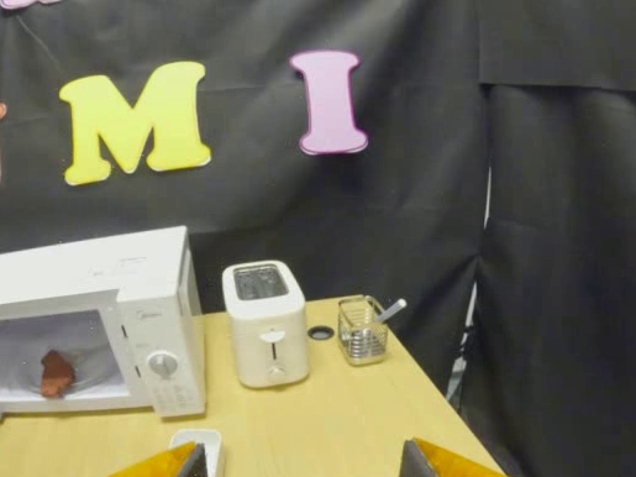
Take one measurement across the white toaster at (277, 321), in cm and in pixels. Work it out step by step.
Physical size ≈ 12.0 cm
Opposite edges: (231, 329), (304, 317)
Size in pixels = sqrt((304 - 231)^2 + (329 - 317)^2) = 74 px
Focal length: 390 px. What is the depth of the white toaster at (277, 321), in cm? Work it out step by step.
Depth = focal length * physical size / size in pixels = 390 * 12.0 / 74 = 63.2 cm
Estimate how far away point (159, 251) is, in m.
0.63
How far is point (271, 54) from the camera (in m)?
0.79
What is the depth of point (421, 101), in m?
0.87
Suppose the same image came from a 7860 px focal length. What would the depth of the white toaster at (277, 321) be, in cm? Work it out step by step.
Depth = focal length * physical size / size in pixels = 7860 * 12.0 / 74 = 1274.6 cm
